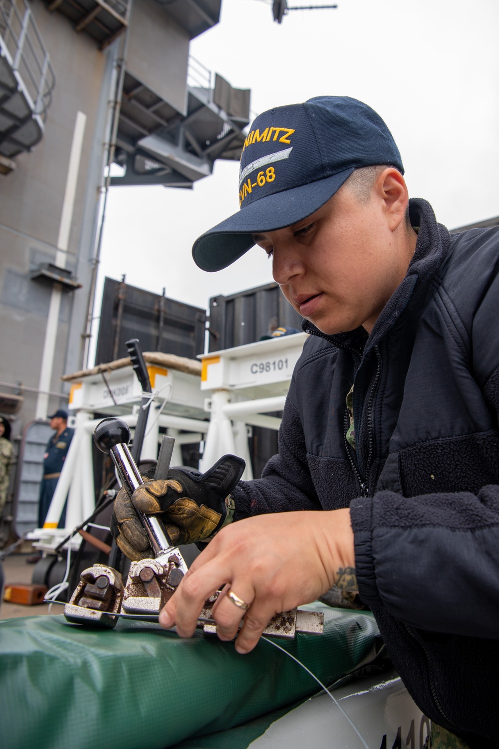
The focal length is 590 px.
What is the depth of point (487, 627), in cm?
48.5
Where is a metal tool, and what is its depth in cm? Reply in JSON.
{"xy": [163, 563], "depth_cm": 62.6}
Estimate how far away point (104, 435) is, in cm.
73.3
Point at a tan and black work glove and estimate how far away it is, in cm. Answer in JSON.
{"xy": [178, 506], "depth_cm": 72.4}
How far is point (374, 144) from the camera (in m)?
0.674
